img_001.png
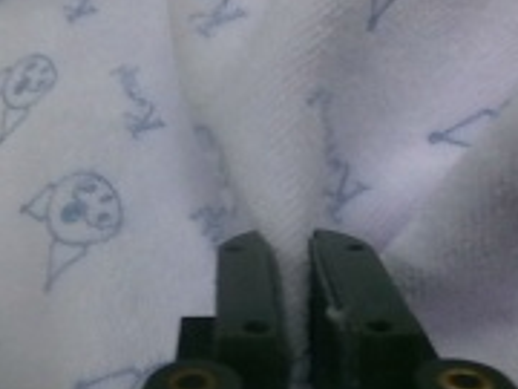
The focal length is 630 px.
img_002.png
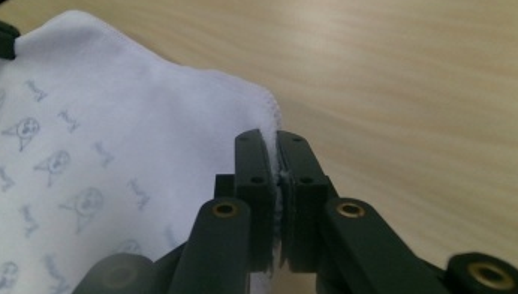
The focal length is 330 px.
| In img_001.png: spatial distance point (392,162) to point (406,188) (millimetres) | 6 |
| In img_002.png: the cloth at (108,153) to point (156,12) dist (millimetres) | 193 |
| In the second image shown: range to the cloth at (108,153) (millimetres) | 203 |
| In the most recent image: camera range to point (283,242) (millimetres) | 87 |
